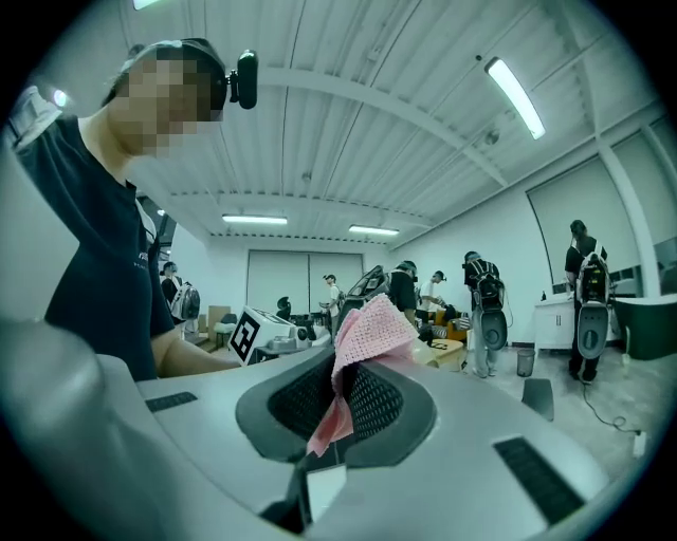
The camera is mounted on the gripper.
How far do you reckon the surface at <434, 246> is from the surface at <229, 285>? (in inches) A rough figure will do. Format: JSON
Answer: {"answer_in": 208}
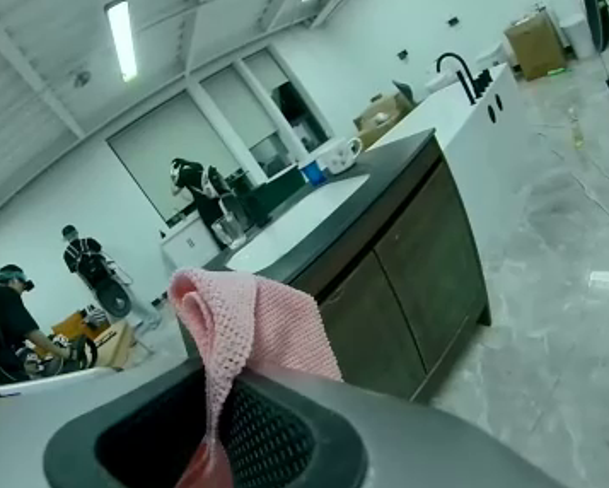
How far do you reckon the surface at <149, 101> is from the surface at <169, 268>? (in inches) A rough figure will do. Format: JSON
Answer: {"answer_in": 107}
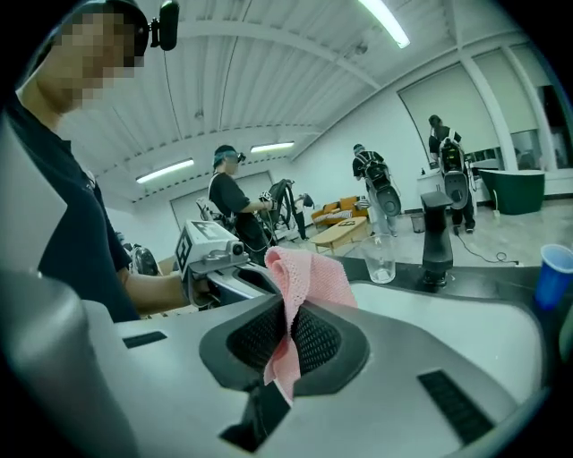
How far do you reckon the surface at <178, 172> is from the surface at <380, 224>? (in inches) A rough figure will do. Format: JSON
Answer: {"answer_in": 178}
